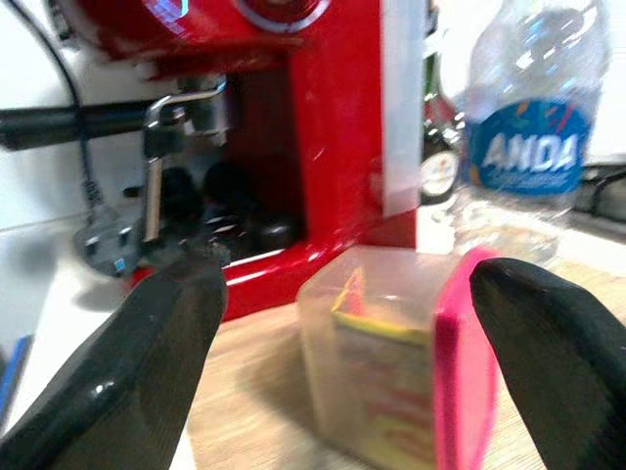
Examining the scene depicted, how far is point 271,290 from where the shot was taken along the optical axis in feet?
0.932

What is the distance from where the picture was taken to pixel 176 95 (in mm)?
250

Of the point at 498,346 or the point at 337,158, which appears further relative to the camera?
the point at 337,158

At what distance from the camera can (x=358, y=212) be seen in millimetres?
298

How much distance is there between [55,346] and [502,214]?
0.995 feet

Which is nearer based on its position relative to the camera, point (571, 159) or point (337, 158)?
point (571, 159)

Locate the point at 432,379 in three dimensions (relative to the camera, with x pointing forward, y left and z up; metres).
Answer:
(0.130, -0.037, -0.045)

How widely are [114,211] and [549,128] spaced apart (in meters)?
0.278

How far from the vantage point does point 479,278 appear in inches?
3.82

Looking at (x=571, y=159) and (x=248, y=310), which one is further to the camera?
(x=248, y=310)

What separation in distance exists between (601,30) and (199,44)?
0.188 m

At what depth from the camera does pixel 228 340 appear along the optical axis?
0.259 meters

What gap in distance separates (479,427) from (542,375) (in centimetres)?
9.7

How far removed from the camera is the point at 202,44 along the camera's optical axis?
0.651 ft

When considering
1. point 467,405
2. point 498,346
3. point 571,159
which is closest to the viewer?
point 498,346

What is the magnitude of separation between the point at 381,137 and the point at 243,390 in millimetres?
189

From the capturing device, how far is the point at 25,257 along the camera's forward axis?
1.220ft

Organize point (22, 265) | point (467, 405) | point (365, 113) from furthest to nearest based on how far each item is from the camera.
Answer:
1. point (22, 265)
2. point (365, 113)
3. point (467, 405)

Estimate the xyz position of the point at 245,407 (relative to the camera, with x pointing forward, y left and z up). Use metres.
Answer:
(0.210, 0.040, -0.088)

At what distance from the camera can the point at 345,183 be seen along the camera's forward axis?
0.282 meters

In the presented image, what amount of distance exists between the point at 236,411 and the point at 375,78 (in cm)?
21.9

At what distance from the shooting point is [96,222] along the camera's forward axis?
27.3cm

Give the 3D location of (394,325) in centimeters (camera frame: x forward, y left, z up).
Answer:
(13.7, -2.6, -2.9)
